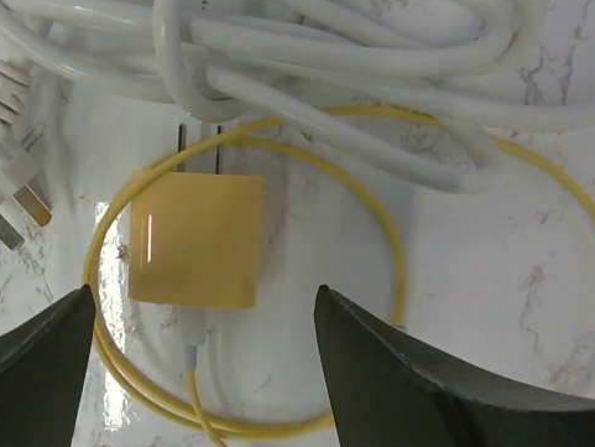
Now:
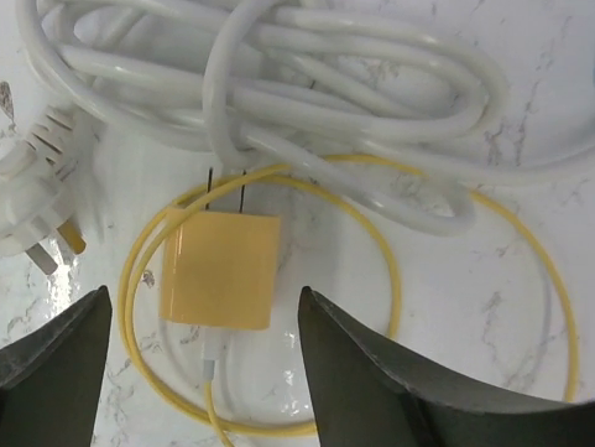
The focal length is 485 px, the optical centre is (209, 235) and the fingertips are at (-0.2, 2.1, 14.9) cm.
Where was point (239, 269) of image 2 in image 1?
[215, 238]
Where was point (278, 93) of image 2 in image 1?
[253, 25]
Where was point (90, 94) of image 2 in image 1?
[35, 40]
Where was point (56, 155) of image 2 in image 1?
[11, 115]
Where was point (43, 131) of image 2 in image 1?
out of view
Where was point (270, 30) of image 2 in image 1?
out of view
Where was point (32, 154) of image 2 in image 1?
out of view
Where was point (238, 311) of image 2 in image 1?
[219, 288]
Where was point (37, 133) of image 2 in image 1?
out of view
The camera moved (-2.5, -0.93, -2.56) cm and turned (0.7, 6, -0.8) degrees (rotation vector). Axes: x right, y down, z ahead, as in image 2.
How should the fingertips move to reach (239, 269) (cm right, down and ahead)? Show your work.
In image 1: (215, 238)
Lens distortion: small
Without the rotation = (215, 238) rotated by (-0.7, -6, 0.8) degrees = (164, 244)
Shift in x = 164 - 239 = -75 px
Pixels from centre = 164 - 209 = -45 px
Depth = (focal length · move right - pixels from centre · move ahead) / shift = (485 · (-2.5) - (-45) · (-2.56)) / (-75) = (-1212.5 - 115.2) / (-75) = -1327.7 / (-75) = 17.7 cm
Right of the camera = (x - centre x) · depth / focal length = (239 - 209) · 17.7 / 485 = 1.1 cm
Down from the camera = (y - centre y) · depth / focal length = (269 - 235) · 17.7 / 485 = 1.2 cm
From the fingertips = (right, down, depth) - fingertips = (1.1, 1.2, 17.7) - (-0.2, 2.1, 14.9) = (1.3, -0.9, 2.8) cm
Between the fingers? no
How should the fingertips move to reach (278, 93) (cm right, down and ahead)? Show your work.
In image 1: (253, 25)
Lens distortion: small
Without the rotation = (253, 25) rotated by (-0.7, -6, 0.8) degrees = (205, 33)
Shift in x = 205 - 278 = -73 px
Pixels from centre = 205 - 209 = -4 px
Depth = (focal length · move right - pixels from centre · move ahead) / shift = (485 · (-2.5) - (-4) · (-2.56)) / (-73) = (-1212.5 - 10.24) / (-73) = -1222.74 / (-73) = 16.7 cm
Right of the camera = (x - centre x) · depth / focal length = (278 - 209) · 16.7 / 485 = 2.4 cm
Down from the camera = (y - centre y) · depth / focal length = (93 - 235) · 16.7 / 485 = -4.9 cm
From the fingertips = (right, down, depth) - fingertips = (2.4, -4.9, 16.7) - (-0.2, 2.1, 14.9) = (2.6, -7.0, 1.8) cm
Between the fingers? no
